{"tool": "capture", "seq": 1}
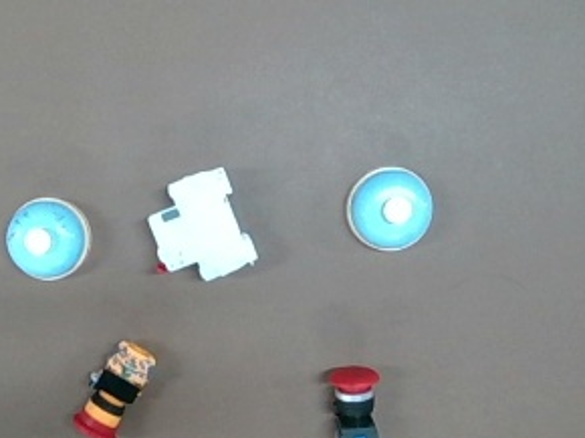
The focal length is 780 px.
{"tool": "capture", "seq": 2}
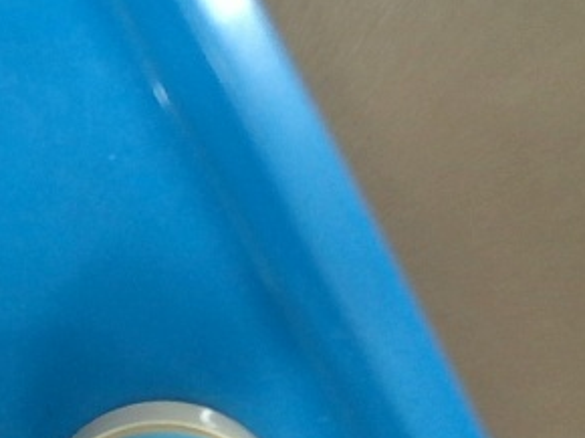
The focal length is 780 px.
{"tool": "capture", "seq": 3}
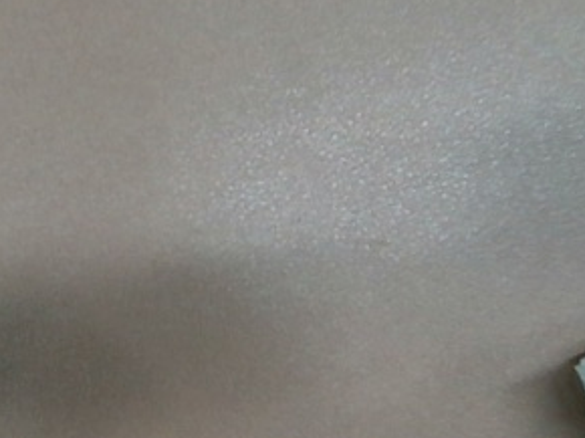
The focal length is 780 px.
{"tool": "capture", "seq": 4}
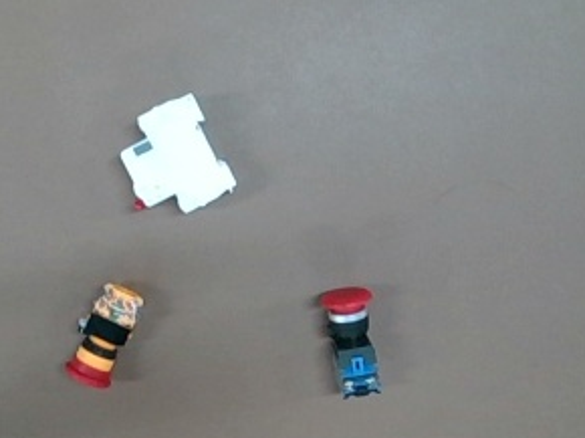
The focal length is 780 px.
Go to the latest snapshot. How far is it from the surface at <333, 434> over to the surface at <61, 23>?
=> approximately 15.0 inches
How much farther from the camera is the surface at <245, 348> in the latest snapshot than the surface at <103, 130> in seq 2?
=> 16.8 inches
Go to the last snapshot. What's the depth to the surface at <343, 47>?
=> approximately 23.4 inches
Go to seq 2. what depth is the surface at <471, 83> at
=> approximately 7.8 inches
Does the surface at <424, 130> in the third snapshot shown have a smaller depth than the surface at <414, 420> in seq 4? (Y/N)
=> Y
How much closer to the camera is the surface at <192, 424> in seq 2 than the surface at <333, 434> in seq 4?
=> 17.3 inches
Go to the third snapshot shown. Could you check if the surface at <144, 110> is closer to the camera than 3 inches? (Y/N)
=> N
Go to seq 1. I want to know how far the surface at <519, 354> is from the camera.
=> approximately 24.6 inches
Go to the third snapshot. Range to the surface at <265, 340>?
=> approximately 6.0 inches
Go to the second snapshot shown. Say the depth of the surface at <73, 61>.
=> approximately 7.1 inches
